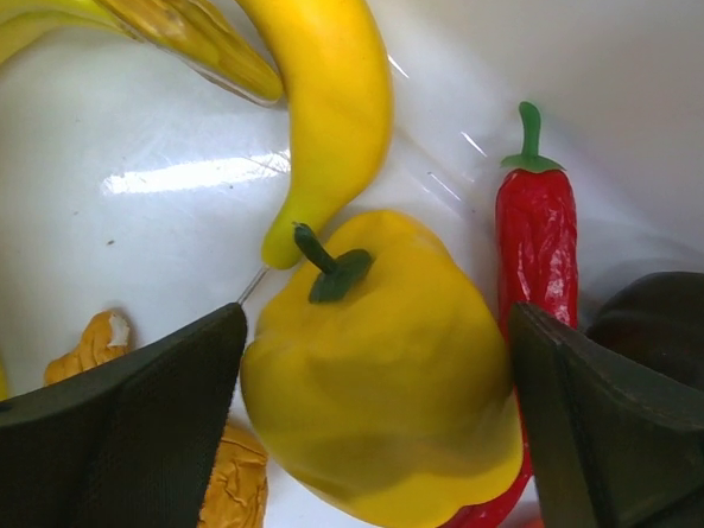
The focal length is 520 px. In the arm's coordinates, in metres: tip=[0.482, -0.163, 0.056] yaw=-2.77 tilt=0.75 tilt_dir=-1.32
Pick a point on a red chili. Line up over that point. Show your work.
Red chili: at (536, 237)
Spot straight below the gripper: (376, 313)
Error right in the picture ≈ 0.050 m
Error up in the picture ≈ 0.021 m
Picture right, in the arm's axes = (cos(yaw), sin(yaw)) = (cos(-2.77), sin(-2.77)) = (-0.932, -0.363)
Picture up, in the arm's axes = (-sin(yaw), cos(yaw)) = (0.363, -0.932)
Move = error right × picture right + error up × picture up = 0.050 × (-0.932, -0.363) + 0.021 × (0.363, -0.932) = (-0.039, -0.038) m
Target = tip + move = (0.482, -0.163) + (-0.039, -0.038) = (0.443, -0.201) m
Distance to move = √((-0.039)² + (-0.038)²) = 0.054 m
Lined up before moving (within 0.02 m)? 0.054 ≥ 0.02, so no
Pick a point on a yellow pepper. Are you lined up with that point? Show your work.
Yellow pepper: at (392, 338)
Spot straight below the gripper: (376, 313)
Error right in the picture ≈ 0.001 m
Error up in the picture ≈ 0.004 m
Picture right, in the arm's axes = (cos(yaw), sin(yaw)) = (cos(-2.77), sin(-2.77)) = (-0.932, -0.363)
Picture up, in the arm's axes = (-sin(yaw), cos(yaw)) = (0.363, -0.932)
Move = error right × picture right + error up × picture up = 0.001 × (-0.932, -0.363) + 0.004 × (0.363, -0.932) = (0.001, -0.004) m
Target = tip + move = (0.482, -0.163) + (0.001, -0.004) = (0.483, -0.167) m
Distance to move = √(0.001² + (-0.004)²) = 0.004 m
Lined up (within 0.02 m)? 0.004 < 0.02, so yes
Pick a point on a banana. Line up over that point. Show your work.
Banana: at (338, 65)
Spot straight below the gripper: (376, 313)
Error right in the picture ≈ -0.010 m
Error up in the picture ≈ 0.069 m
Picture right, in the arm's axes = (cos(yaw), sin(yaw)) = (cos(-2.77), sin(-2.77)) = (-0.932, -0.363)
Picture up, in the arm's axes = (-sin(yaw), cos(yaw)) = (0.363, -0.932)
Move = error right × picture right + error up × picture up = -0.010 × (-0.932, -0.363) + 0.069 × (0.363, -0.932) = (0.034, -0.061) m
Target = tip + move = (0.482, -0.163) + (0.034, -0.061) = (0.516, -0.224) m
Distance to move = √(0.034² + (-0.061)²) = 0.070 m
Lined up before moving (within 0.02 m)? 0.070 ≥ 0.02, so no
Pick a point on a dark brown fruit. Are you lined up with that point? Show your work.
Dark brown fruit: at (695, 328)
Spot straight below the gripper: (376, 313)
Error right in the picture ≈ 0.089 m
Error up in the picture ≈ -0.003 m
Picture right, in the arm's axes = (cos(yaw), sin(yaw)) = (cos(-2.77), sin(-2.77)) = (-0.932, -0.363)
Picture up, in the arm's axes = (-sin(yaw), cos(yaw)) = (0.363, -0.932)
Move = error right × picture right + error up × picture up = 0.089 × (-0.932, -0.363) + (-0.003) × (0.363, -0.932) = (-0.084, -0.030) m
Target = tip + move = (0.482, -0.163) + (-0.084, -0.030) = (0.398, -0.193) m
Distance to move = √((-0.084)² + (-0.030)²) = 0.089 m
Lined up (within 0.02 m)? 0.089 ≥ 0.02, so no
